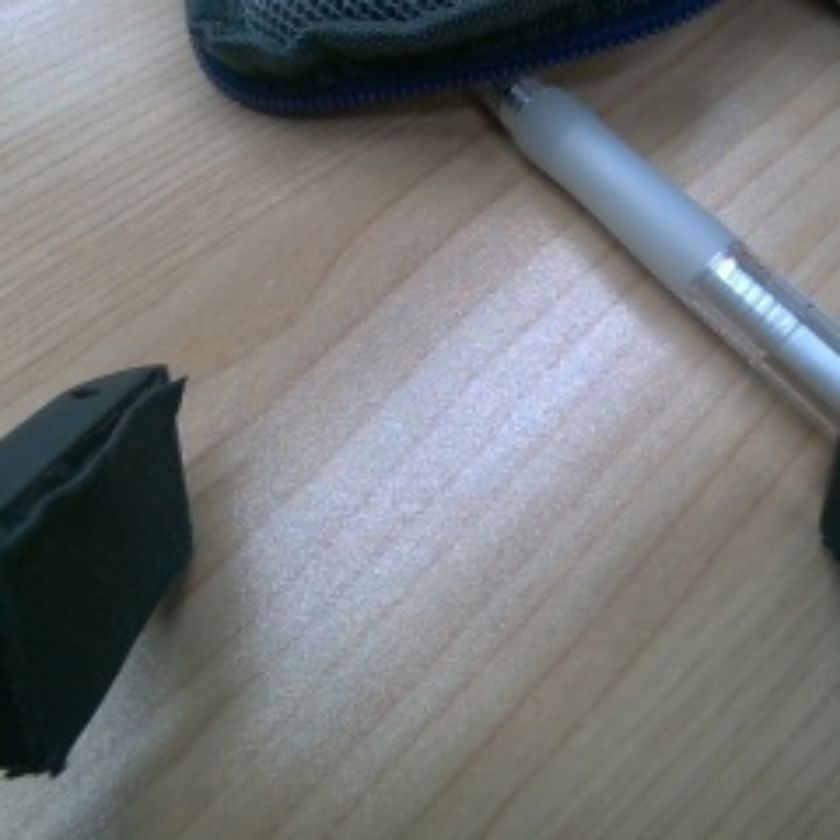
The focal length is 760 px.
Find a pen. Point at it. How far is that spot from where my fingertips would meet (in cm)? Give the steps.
Where the fingertips would meet: pixel (523, 470), depth ≈ 11.4 cm
Pen: pixel (670, 246), depth ≈ 10.9 cm
Forward = object depth - fingertip depth = 10.9 - 11.4 = -0.5 cm
Right of the fingertips ≈ 2.1 cm
Down from the fingertips ≈ -3.2 cm
Total distance = √(forward² + right² + down²) = √((-0.5)² + 2.1² + (-3.2)²) = 3.9 cm
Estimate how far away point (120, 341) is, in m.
0.11
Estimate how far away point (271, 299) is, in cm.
11.5
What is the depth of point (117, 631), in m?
0.08
